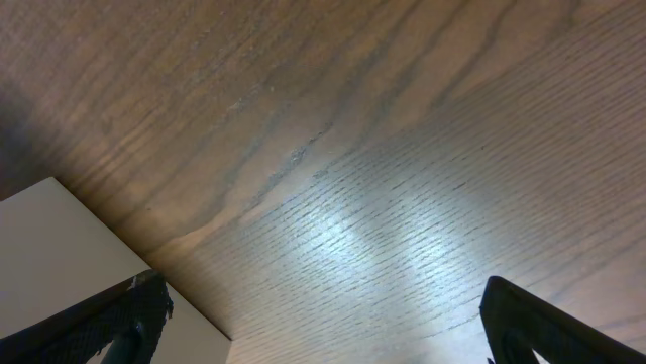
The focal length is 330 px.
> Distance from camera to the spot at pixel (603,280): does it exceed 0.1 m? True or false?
True.
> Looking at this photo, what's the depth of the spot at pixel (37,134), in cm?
20.7 cm.
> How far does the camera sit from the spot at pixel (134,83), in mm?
189 mm.
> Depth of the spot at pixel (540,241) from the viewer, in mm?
219 mm.
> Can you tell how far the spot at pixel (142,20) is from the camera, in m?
0.174 m.
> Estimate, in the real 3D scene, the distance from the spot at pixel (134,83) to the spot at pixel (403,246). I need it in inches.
7.8 in.
